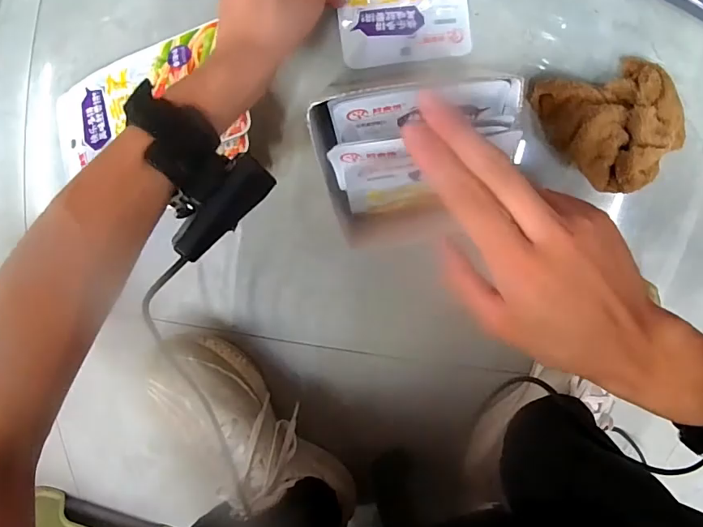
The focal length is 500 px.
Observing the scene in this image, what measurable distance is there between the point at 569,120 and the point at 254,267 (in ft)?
0.94

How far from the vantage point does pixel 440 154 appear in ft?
0.73

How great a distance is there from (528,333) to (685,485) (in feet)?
2.10

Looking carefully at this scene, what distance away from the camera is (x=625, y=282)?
227 millimetres

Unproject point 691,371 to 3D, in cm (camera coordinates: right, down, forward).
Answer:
(17.3, 5.4, 20.8)

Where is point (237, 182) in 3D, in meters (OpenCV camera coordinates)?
(-0.067, -0.047, 0.282)

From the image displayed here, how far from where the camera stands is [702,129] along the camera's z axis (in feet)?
1.23

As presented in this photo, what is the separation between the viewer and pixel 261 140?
387 mm

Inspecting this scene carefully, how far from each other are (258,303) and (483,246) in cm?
27.2

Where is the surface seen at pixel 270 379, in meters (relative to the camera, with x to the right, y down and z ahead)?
(-0.083, 0.112, 0.484)

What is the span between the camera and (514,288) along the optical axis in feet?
0.73

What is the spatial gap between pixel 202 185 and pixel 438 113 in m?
0.13

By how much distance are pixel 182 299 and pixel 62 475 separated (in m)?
0.35

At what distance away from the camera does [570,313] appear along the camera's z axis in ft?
0.72

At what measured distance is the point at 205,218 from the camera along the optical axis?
278mm

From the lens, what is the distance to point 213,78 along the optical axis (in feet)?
0.79

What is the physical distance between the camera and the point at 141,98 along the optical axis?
0.23m

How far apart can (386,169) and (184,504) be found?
513 mm
